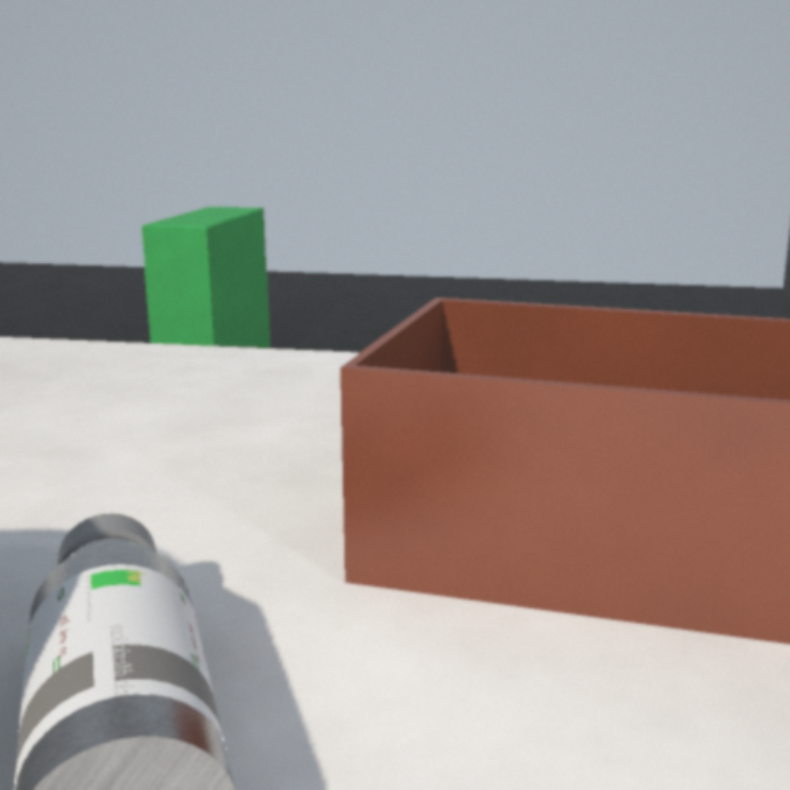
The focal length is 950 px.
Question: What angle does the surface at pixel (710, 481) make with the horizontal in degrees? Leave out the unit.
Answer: 90

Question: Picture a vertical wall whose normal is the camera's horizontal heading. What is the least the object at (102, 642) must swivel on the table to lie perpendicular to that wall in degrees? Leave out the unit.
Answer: 18

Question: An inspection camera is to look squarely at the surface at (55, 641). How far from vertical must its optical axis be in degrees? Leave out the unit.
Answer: 36

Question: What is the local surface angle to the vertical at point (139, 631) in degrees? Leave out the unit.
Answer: 74

